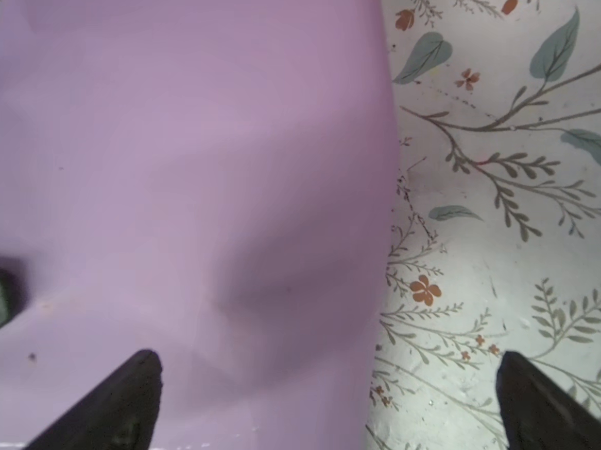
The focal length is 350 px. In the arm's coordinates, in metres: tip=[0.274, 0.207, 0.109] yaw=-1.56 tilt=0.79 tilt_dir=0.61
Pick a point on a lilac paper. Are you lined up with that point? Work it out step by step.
Lilac paper: pixel (170, 156)
Going straight down, the gripper lands at: (418, 307)
Offset right in the picture ≈ -0.052 m
Offset up in the picture ≈ 0.060 m
Picture right, in the arm's axes = (cos(yaw), sin(yaw)) = (cos(-1.56), sin(-1.56)) = (0.011, -1.000)
Picture up, in the arm's axes = (-sin(yaw), cos(yaw)) = (1.000, 0.011)
Move = offset right × picture right + offset up × picture up = -0.052 × (0.011, -1.000) + 0.060 × (1.000, 0.011) = (0.059, 0.053) m
Goal = tip + move = (0.274, 0.207) + (0.059, 0.053) = (0.333, 0.260) m
Distance to move = √(0.059² + 0.053²) = 0.079 m
Lined up (within 0.02 m)? 0.079 ≥ 0.02, so no
